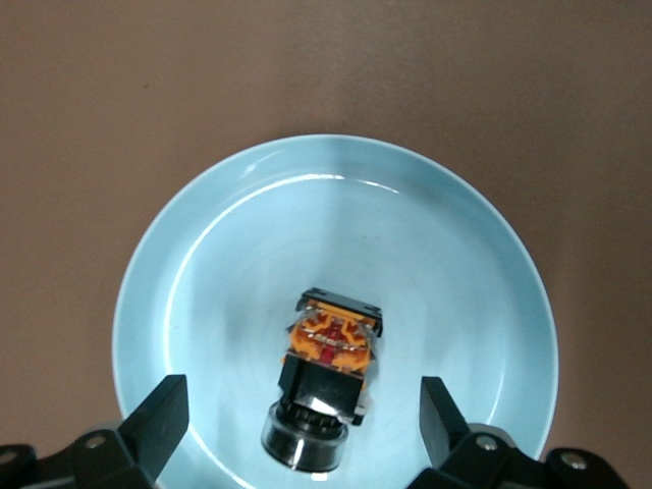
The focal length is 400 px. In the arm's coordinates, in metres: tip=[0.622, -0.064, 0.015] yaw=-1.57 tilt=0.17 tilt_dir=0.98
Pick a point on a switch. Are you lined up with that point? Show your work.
Switch: at (305, 429)
Going straight down, the gripper lands at: (304, 398)
Error right in the picture ~ 0.003 m
Error up in the picture ~ -0.007 m
Picture right, in the arm's axes = (cos(yaw), sin(yaw)) = (cos(-1.57), sin(-1.57)) = (0.001, -1.000)
Picture up, in the arm's axes = (-sin(yaw), cos(yaw)) = (1.000, 0.001)
Move = error right * picture right + error up * picture up = 0.003 * (0.001, -1.000) + (-0.007) * (1.000, 0.001) = (-0.007, -0.003) m
New position = tip + move = (0.622, -0.064) + (-0.007, -0.003) = (0.615, -0.067) m
Length of the move = sqrt((-0.007)**2 + (-0.003)**2) = 0.008 m
Lined up (within 0.02 m)? 0.008 < 0.02, so yes
